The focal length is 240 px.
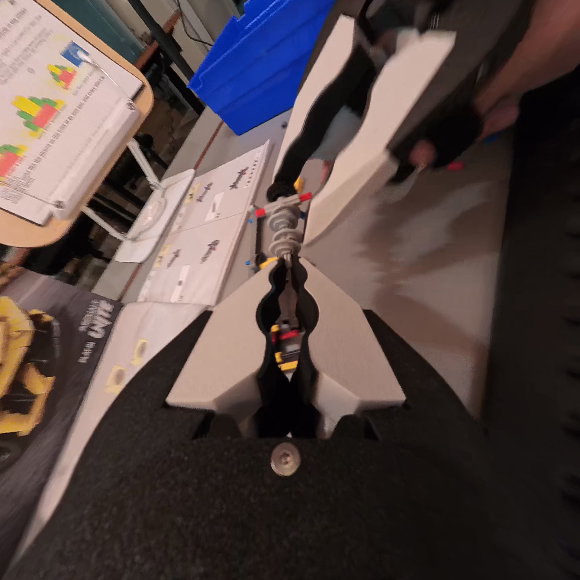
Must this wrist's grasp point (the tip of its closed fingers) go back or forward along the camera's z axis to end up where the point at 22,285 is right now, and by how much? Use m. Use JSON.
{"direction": "forward", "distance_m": 0.161}

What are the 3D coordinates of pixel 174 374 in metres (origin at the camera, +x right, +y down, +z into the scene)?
(-0.034, 0.025, 0.071)

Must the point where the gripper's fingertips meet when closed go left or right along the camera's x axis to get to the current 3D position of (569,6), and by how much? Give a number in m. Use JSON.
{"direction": "right", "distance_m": 0.107}

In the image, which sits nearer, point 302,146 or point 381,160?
point 381,160

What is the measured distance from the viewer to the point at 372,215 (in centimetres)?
20.8

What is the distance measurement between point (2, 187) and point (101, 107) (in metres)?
0.18

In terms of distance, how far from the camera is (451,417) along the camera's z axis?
0.06m

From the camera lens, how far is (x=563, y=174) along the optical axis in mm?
126

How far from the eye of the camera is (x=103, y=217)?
161.4cm

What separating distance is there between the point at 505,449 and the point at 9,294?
486mm

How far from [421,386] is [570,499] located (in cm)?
7.5

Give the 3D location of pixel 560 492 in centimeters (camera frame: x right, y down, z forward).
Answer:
(9.4, 7.1, 8.5)

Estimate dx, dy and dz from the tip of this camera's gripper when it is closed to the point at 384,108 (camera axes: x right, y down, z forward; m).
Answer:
(0.041, -0.064, -0.047)

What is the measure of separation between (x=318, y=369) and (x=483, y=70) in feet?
0.39

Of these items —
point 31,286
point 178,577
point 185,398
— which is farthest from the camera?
point 31,286

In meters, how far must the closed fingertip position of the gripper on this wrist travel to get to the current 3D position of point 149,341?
0.24

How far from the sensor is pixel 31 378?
308 mm

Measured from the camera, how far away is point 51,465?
31.1 centimetres

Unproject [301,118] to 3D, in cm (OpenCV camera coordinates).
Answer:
(0.7, -10.0, 14.2)

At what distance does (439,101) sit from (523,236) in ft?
0.28

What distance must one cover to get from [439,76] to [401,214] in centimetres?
10.9

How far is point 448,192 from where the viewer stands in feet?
0.59

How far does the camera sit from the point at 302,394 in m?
0.17

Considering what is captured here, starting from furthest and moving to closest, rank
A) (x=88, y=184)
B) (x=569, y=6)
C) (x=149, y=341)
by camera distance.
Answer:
(x=88, y=184) → (x=149, y=341) → (x=569, y=6)

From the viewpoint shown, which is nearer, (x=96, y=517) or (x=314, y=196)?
(x=96, y=517)

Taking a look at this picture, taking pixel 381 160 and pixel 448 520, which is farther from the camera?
pixel 381 160

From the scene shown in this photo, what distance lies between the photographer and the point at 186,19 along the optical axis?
3641 mm
